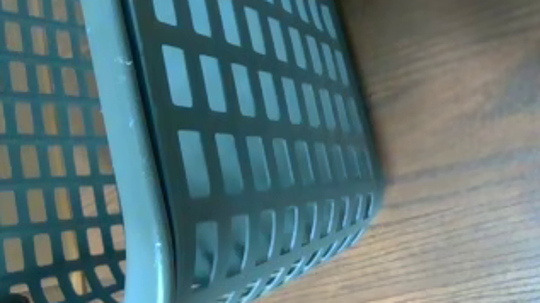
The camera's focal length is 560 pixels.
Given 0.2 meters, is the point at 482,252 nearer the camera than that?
Nope.

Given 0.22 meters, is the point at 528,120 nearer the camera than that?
Nope.

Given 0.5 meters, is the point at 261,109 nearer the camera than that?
Yep.

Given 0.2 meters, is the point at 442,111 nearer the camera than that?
Nope.

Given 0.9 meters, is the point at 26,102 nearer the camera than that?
Yep.

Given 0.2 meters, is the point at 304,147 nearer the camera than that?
Nope.

